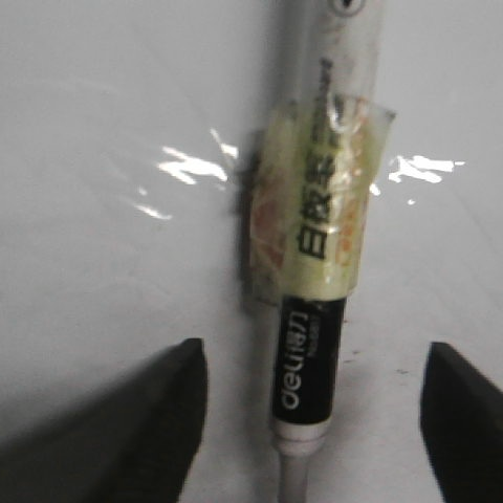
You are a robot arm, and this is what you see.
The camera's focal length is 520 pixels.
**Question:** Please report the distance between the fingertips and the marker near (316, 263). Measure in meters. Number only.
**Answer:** 0.03

